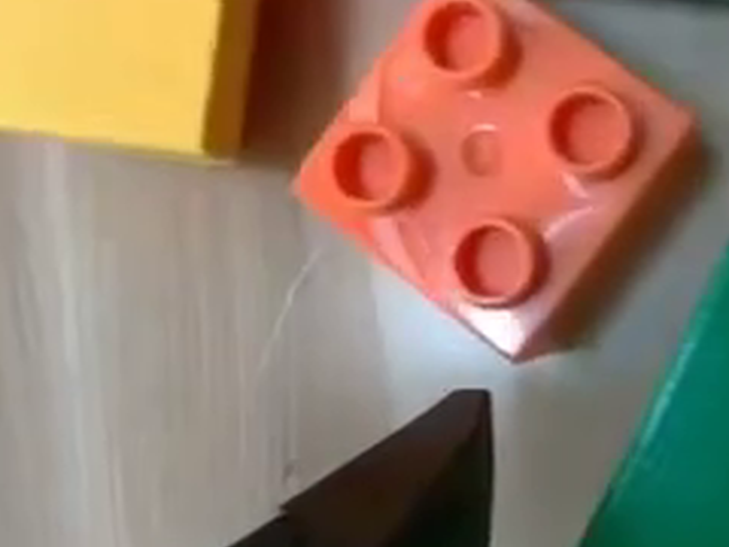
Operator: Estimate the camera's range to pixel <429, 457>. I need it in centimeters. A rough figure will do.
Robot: 9 cm
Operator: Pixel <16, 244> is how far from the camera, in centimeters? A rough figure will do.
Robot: 14 cm
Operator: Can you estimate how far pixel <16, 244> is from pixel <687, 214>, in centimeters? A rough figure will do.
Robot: 9 cm
